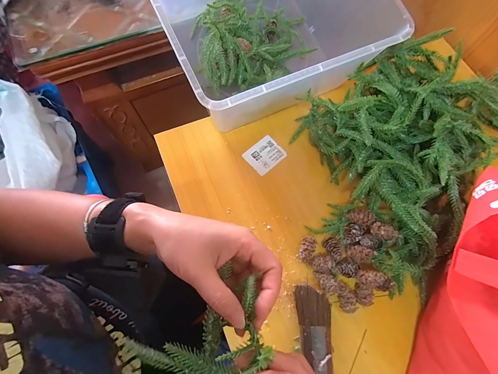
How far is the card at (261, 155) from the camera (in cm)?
41.2
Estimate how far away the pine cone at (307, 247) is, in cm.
35.5
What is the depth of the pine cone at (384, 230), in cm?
34.4
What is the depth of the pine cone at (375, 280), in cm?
32.6
